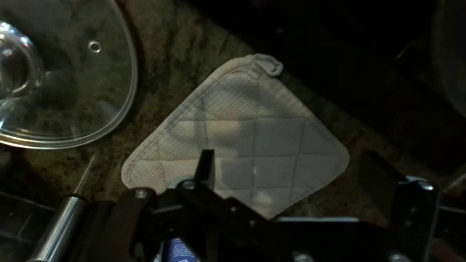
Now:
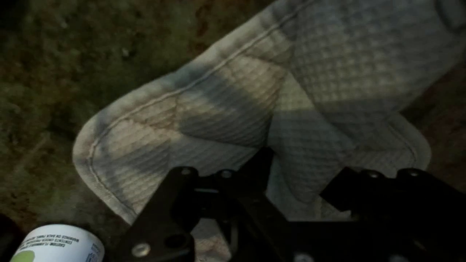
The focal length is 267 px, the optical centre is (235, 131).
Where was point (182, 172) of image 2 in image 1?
moved
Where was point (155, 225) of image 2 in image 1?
on the gripper
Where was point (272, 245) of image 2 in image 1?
on the gripper
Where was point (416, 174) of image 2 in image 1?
on the gripper
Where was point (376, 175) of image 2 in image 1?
on the gripper
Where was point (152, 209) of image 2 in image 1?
on the gripper
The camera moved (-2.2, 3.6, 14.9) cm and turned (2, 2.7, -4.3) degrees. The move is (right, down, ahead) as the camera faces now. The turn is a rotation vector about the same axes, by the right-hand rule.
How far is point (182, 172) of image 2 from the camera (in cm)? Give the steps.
Same point in image 1: it moved, so can't triangulate
Estimated depth ~ 12.4 cm
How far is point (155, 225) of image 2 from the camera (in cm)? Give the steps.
Same point in image 1: it moves with the camera, so can't triangulate
Estimated depth ~ 9.0 cm
